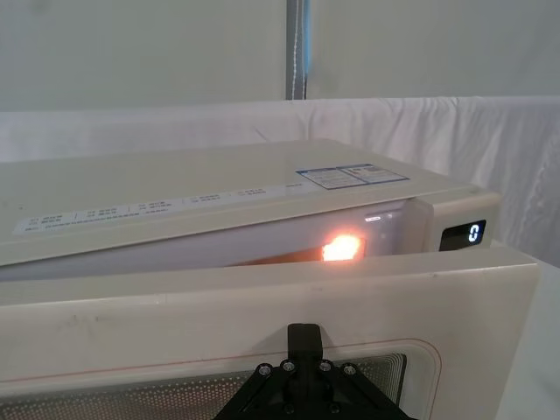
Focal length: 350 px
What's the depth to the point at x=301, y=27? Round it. 78 centimeters
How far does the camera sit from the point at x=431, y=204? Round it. 27 centimeters
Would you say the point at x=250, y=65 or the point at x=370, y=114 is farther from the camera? the point at x=250, y=65
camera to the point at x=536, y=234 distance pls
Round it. 104 centimeters
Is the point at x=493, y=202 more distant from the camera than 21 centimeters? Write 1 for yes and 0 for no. 1
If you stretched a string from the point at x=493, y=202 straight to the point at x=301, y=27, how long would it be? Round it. 65 centimeters
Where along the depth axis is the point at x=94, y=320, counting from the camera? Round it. 16 centimeters
